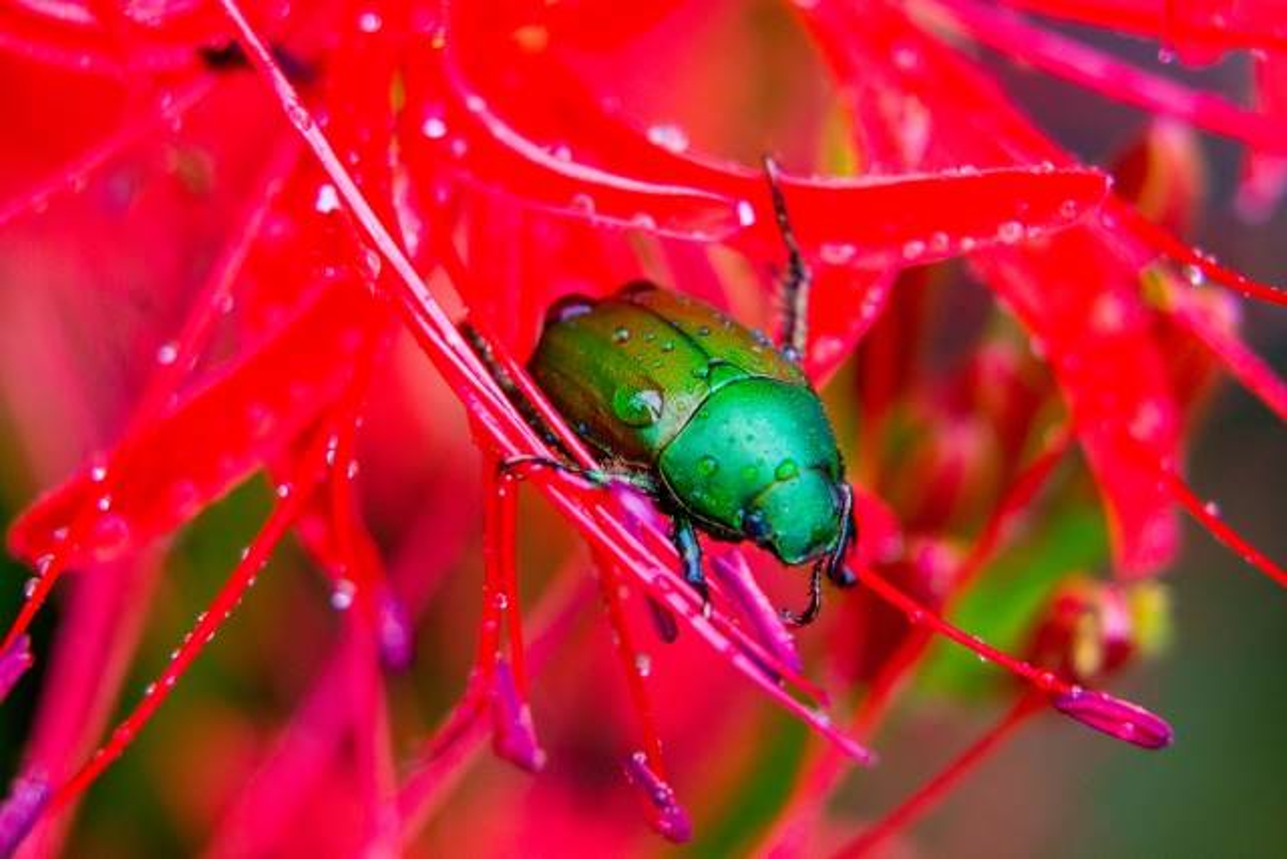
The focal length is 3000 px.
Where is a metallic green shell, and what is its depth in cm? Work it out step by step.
Pixel: (698, 415)
Opposite edges: (558, 318), (839, 520)
Apparent size = sqrt((839 - 558)^2 + (520 - 318)^2) = 346 px
Physical size ≈ 1.7 cm
Distance from the camera = focal length * physical size / apparent size = 3000 * 1.7 / 346 = 14.7 cm
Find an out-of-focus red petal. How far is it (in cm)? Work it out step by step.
Pixel: (204, 437)
Opposite edges: (27, 558), (373, 312)
Apparent size = sqrt((373 - 27)^2 + (558 - 312)^2) = 425 px
Physical size ≈ 2.2 cm
Distance from the camera = focal length * physical size / apparent size = 3000 * 2.2 / 425 = 15.5 cm
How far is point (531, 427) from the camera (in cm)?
15.2
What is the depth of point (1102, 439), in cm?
16.5
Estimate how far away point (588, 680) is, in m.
0.183
